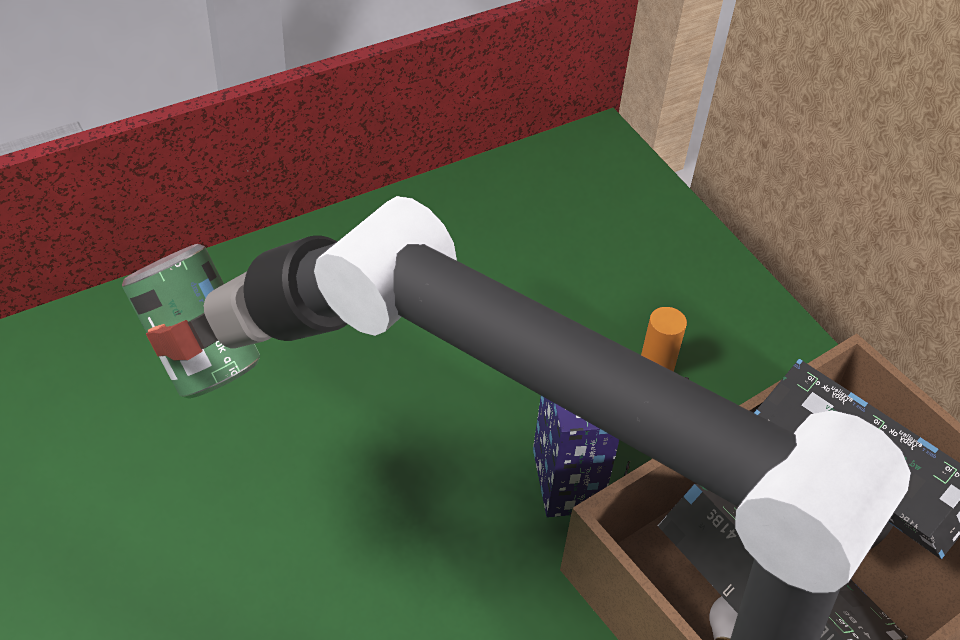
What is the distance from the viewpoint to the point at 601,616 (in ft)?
4.136

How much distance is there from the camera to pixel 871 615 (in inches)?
47.24

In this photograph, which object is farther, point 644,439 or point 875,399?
point 875,399

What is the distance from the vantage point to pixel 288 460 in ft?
4.491

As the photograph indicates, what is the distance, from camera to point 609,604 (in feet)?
4.042

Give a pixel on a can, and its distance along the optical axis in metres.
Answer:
[182, 299], 0.997 metres

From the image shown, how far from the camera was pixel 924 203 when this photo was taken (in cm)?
160.4

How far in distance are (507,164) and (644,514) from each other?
1.915 ft

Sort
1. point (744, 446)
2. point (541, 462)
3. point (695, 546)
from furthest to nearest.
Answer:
point (541, 462) → point (695, 546) → point (744, 446)

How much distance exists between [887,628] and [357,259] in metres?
0.697

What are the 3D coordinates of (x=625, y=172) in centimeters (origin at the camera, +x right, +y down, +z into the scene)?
(19.8, -20.0, 170.1)

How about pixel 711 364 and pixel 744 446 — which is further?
pixel 711 364

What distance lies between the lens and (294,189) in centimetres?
157.6

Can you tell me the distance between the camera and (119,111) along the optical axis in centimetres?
267.1

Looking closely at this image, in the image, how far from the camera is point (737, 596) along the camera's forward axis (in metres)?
1.141

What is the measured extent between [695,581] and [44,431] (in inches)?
28.42

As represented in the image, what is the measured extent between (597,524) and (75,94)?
1.922 meters

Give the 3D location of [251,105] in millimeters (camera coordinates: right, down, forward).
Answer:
(-264, -248, 1446)
